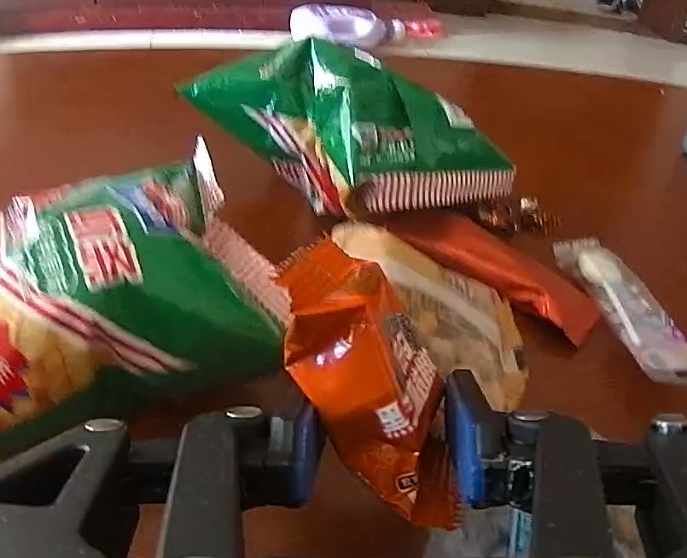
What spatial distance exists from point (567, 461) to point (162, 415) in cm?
14.3

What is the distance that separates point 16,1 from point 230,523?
2087 millimetres

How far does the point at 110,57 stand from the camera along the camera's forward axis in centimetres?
43.9

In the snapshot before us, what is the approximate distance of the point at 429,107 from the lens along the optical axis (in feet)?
0.865

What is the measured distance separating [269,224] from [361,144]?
7.6cm

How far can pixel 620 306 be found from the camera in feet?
0.845

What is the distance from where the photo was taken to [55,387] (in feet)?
0.525

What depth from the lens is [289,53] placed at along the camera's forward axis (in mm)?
269

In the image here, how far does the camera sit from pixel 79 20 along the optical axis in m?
1.758

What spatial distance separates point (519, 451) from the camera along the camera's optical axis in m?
0.107

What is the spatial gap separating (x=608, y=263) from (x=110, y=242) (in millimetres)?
216

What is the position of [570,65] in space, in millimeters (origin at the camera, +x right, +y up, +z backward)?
(775, 729, -2000)

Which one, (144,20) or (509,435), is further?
(144,20)

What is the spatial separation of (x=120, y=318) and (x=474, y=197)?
0.590 ft

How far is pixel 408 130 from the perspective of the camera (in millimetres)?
253

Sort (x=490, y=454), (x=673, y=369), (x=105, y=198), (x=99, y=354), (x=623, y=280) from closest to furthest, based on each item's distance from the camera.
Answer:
(x=490, y=454), (x=99, y=354), (x=105, y=198), (x=673, y=369), (x=623, y=280)

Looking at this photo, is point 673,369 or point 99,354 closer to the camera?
point 99,354

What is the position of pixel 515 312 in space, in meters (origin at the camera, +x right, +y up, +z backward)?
(0.072, -0.015, -0.261)

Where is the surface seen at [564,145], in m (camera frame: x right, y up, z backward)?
(0.145, 0.087, -0.394)

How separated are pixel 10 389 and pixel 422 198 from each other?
0.178 m

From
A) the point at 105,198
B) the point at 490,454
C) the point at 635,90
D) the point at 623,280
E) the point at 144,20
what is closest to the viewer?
the point at 490,454

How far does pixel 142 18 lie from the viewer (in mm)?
1786

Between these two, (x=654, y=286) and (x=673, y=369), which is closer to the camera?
(x=673, y=369)
